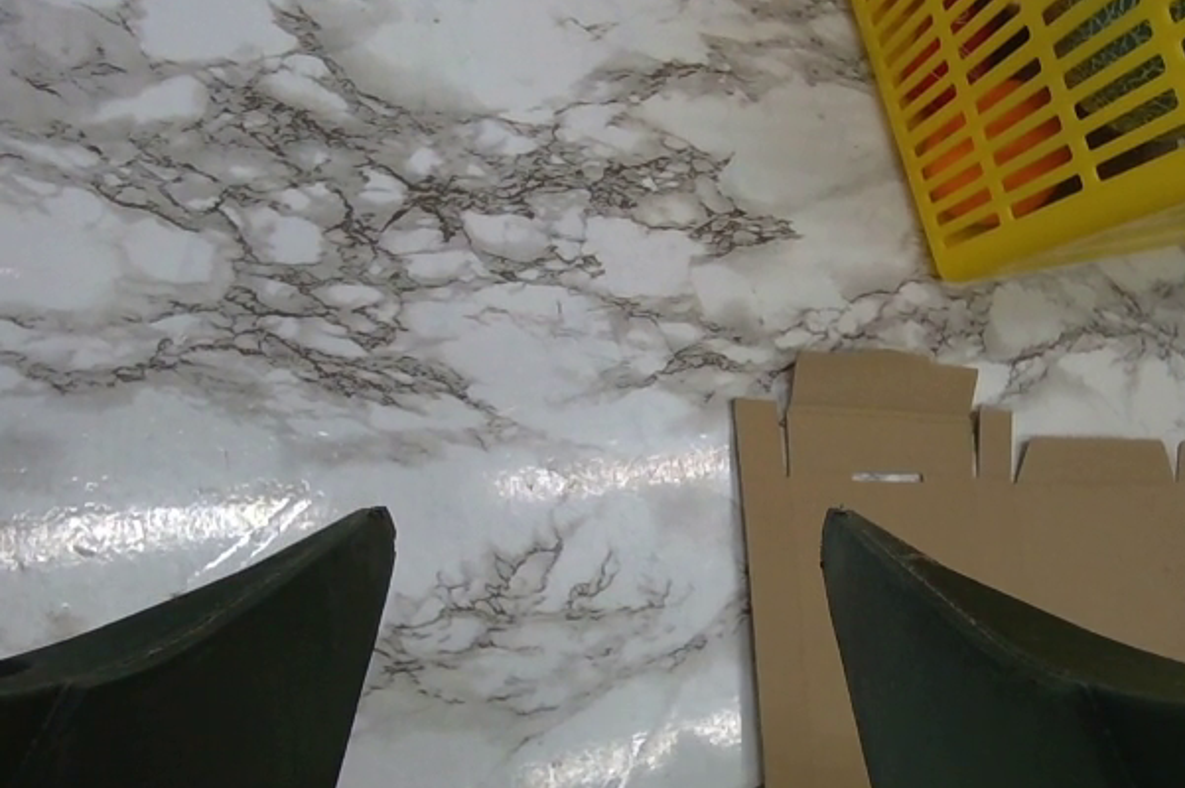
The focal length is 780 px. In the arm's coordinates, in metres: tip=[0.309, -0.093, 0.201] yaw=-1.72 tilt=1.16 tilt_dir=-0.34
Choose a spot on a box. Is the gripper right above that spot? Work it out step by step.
Box: at (1101, 536)
Where the gripper would land: (438, 578)
Offset right in the picture ≈ 0.401 m
Offset up in the picture ≈ 0.032 m
Picture right, in the arm's axes = (cos(yaw), sin(yaw)) = (cos(-1.72), sin(-1.72)) = (-0.149, -0.989)
Picture up, in the arm's axes = (-sin(yaw), cos(yaw)) = (0.989, -0.149)
Move = offset right × picture right + offset up × picture up = 0.401 × (-0.149, -0.989) + 0.032 × (0.989, -0.149) = (-0.028, -0.401) m
Goal = tip + move = (0.309, -0.093) + (-0.028, -0.401) = (0.281, -0.494) m
Length of the move = √((-0.028)² + (-0.401)²) = 0.402 m
Lined up (within 0.02 m)? 0.402 ≥ 0.02, so no
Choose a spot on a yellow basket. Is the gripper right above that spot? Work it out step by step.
Yellow basket: at (1071, 89)
Where the gripper would land: (438, 578)
Offset right in the picture ≈ 0.247 m
Offset up in the picture ≈ 0.215 m
Picture right, in the arm's axes = (cos(yaw), sin(yaw)) = (cos(-1.72), sin(-1.72)) = (-0.149, -0.989)
Picture up, in the arm's axes = (-sin(yaw), cos(yaw)) = (0.989, -0.149)
Move = offset right × picture right + offset up × picture up = 0.247 × (-0.149, -0.989) + 0.215 × (0.989, -0.149) = (0.176, -0.276) m
Goal = tip + move = (0.309, -0.093) + (0.176, -0.276) = (0.485, -0.369) m
Length of the move = √(0.176² + (-0.276)²) = 0.327 m
Lined up (within 0.02 m)? 0.327 ≥ 0.02, so no
